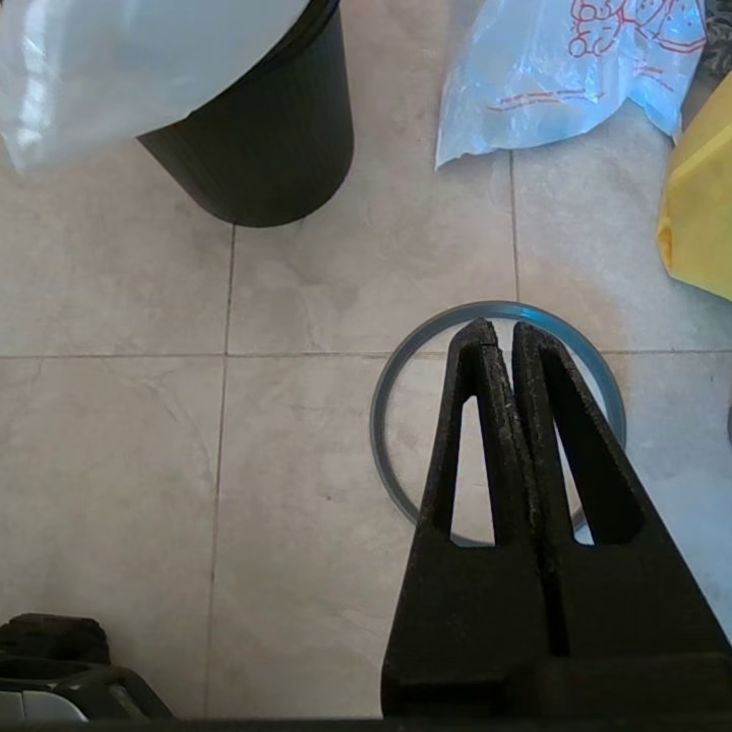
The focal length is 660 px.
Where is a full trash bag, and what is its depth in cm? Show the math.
Position in the image: (567, 71)
Opposite edges: (445, 84), (690, 84)
Size in pixels = 690 - 445 = 245 px
Actual size ~ 25.0 cm
Depth = focal length * actual size / size in pixels = 660 * 25.0 / 245 = 67.3 cm
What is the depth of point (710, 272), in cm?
63.2
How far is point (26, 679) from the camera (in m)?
0.380
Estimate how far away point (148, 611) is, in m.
0.616
